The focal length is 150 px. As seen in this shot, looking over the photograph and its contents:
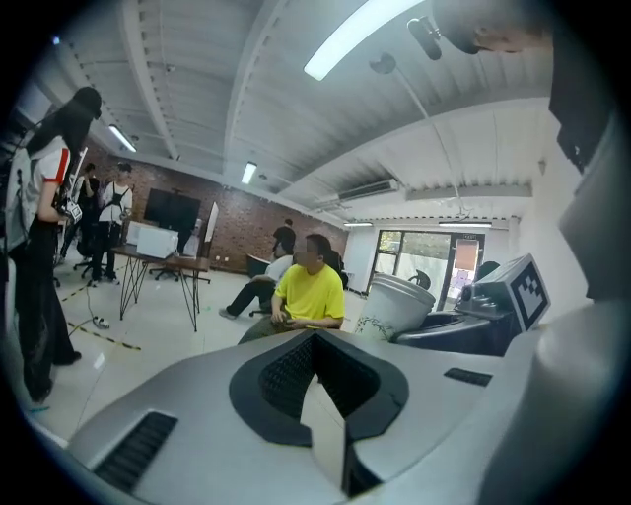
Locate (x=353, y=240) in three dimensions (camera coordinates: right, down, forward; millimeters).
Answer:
(1620, -439, 6106)

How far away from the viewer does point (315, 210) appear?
16.547 ft

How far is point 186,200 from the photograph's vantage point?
2.66 metres

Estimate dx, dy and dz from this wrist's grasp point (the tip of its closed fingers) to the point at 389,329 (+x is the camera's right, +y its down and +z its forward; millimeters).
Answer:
(59, 18, 6)

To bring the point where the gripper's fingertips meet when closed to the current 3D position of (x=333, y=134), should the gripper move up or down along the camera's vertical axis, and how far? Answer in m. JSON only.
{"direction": "up", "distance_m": 1.793}

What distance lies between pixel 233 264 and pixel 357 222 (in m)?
4.32

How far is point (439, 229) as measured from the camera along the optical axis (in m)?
3.81

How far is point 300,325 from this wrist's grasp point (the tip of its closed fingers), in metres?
0.95

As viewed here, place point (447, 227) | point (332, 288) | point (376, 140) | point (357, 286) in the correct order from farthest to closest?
point (357, 286), point (447, 227), point (376, 140), point (332, 288)

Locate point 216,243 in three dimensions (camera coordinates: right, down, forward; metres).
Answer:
(-2.774, -0.213, 3.776)

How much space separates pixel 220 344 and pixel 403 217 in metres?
5.47

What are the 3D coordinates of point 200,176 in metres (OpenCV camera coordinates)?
(-3.160, -2.073, 3.292)

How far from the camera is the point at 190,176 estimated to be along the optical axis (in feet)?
10.31

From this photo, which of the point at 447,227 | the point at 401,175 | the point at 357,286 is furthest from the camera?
the point at 357,286

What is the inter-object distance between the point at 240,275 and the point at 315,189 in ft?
10.81

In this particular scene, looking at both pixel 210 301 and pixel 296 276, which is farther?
pixel 210 301

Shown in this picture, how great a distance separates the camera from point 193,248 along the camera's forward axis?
3215 millimetres

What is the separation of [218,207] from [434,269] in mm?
6633

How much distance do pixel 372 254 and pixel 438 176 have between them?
3668mm

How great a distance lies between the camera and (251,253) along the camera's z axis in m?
4.36

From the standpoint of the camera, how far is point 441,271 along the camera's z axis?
368.9 centimetres

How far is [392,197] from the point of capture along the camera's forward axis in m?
2.82

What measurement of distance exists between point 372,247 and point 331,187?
2.84 m

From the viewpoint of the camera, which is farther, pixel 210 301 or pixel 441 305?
pixel 441 305

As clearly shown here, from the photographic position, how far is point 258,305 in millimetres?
2415

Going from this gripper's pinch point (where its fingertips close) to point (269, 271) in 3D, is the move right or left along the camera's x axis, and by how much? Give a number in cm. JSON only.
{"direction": "left", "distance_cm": 58.1}
